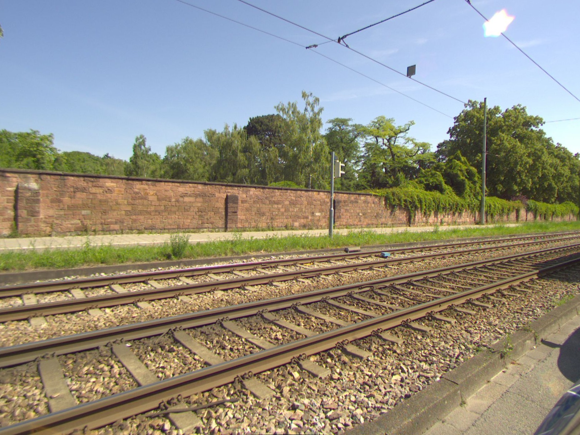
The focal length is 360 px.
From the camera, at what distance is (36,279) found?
6.62m

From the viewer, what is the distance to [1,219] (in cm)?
1089

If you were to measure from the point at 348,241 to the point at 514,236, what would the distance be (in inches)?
588

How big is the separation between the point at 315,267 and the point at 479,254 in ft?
25.3

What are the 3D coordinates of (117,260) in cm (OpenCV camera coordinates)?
(-371, 90, 776)

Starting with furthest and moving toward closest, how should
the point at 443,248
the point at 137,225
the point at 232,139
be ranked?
the point at 232,139
the point at 443,248
the point at 137,225

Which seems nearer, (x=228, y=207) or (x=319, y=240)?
(x=319, y=240)

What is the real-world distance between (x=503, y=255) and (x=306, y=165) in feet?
88.8

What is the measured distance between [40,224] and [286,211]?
33.5ft

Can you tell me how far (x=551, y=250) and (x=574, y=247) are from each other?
3393 mm

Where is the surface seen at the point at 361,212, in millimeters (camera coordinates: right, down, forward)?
(4381, -267, 21953)

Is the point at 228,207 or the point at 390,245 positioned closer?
the point at 390,245

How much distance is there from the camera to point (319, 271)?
808 centimetres

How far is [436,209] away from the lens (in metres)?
28.0

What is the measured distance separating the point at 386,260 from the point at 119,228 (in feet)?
31.0

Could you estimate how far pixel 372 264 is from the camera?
368 inches

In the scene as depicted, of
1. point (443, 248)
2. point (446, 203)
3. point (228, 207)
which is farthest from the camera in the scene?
point (446, 203)

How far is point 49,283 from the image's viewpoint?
19.9 feet

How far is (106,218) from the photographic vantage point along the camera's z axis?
41.9ft

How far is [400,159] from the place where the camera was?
150ft

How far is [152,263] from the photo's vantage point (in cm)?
797

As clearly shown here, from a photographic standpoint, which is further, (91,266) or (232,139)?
(232,139)

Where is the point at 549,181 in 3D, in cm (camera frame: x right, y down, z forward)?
(4340, -577, 6018)
